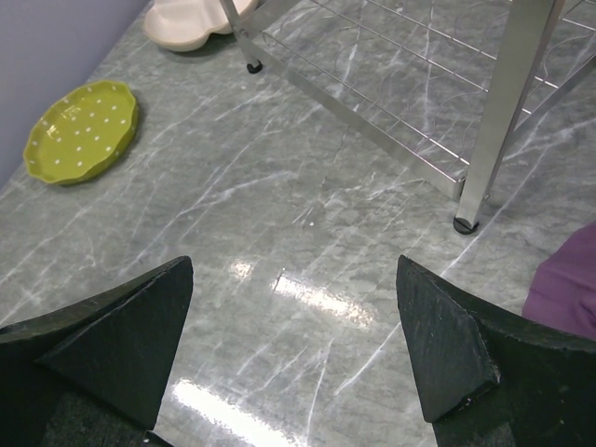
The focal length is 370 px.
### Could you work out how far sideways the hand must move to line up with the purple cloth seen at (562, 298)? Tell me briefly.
It's 8.7 in right.

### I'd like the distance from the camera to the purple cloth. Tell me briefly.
I'd estimate 12.1 in.

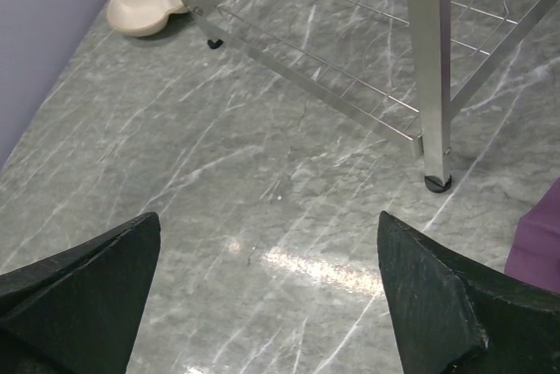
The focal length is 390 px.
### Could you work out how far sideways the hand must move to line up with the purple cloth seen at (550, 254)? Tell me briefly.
It's 8.3 in right.

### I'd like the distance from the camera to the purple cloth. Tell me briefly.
I'd estimate 11.6 in.

